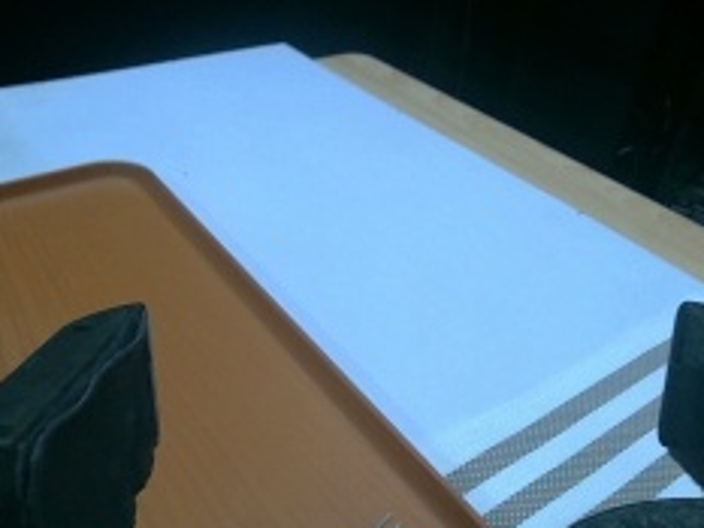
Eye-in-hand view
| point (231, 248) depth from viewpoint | 39.6 centimeters |
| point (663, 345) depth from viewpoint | 34.6 centimeters |
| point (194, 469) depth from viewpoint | 26.3 centimeters |
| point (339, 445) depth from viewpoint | 27.8 centimeters |
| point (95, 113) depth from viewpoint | 54.3 centimeters |
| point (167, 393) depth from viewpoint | 29.6 centimeters |
